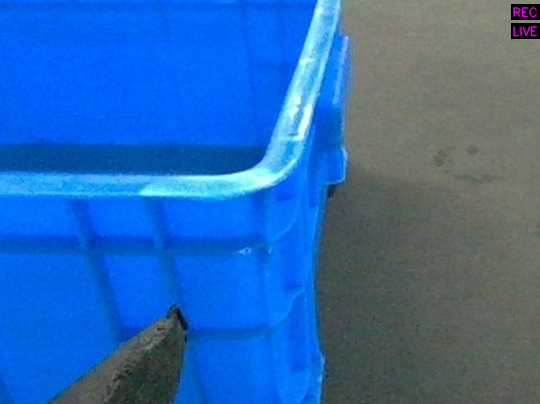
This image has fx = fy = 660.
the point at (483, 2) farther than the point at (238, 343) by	71.5 centimeters
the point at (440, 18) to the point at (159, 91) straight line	53.3 centimeters
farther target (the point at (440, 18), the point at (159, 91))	the point at (440, 18)
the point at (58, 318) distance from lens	29.5 centimeters
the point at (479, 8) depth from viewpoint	97.7 centimeters
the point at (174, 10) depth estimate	53.6 centimeters
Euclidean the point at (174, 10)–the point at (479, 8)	61.1 centimeters
